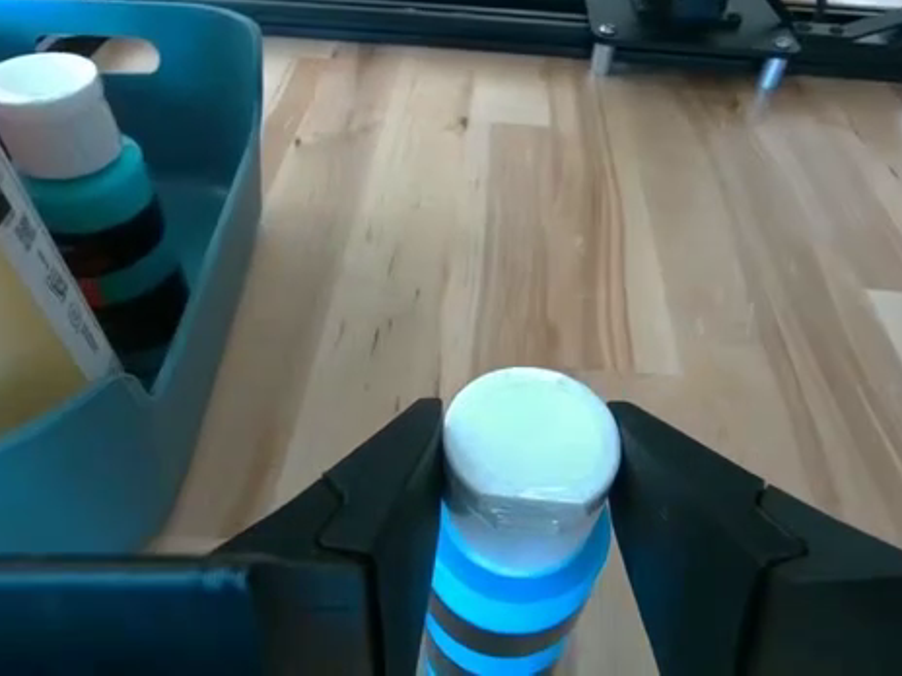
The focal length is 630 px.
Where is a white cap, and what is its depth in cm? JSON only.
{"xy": [45, 103], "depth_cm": 15.0}
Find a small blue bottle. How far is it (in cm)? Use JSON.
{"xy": [80, 164], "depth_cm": 16.2}
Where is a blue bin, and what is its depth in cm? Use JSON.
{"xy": [67, 488], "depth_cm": 13.5}
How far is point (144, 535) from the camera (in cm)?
17.5
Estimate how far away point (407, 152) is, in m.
0.323
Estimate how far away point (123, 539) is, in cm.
16.6
